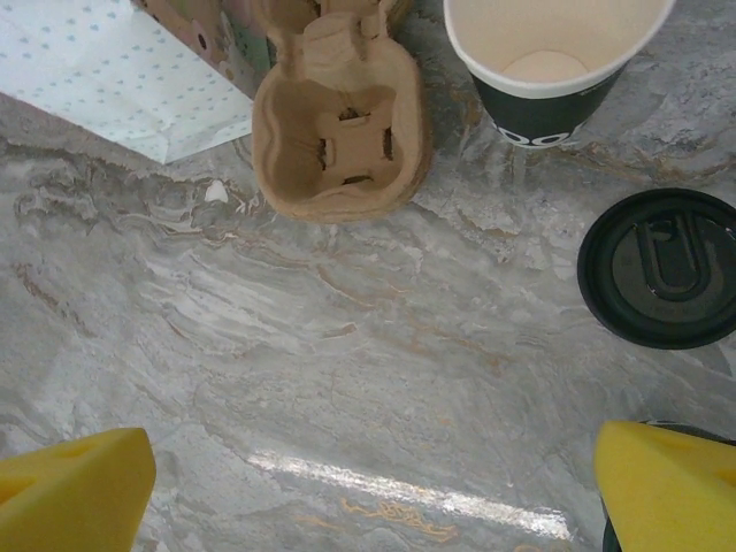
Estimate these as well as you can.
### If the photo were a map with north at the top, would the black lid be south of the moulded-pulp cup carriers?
yes

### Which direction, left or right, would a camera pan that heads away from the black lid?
left

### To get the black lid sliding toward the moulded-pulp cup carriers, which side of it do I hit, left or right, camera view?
right

